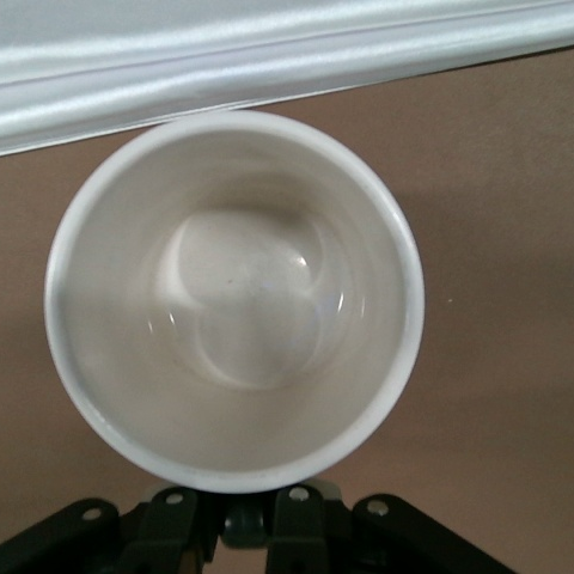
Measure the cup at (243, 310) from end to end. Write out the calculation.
True size ≈ 9.2 cm
Endpoints: (99, 166), (368, 435)
Size in pixels = √((368 - 99)² + (435 - 166)²) = 380 px
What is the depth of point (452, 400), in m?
0.231
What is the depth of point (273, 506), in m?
0.120
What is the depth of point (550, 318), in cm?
22.2
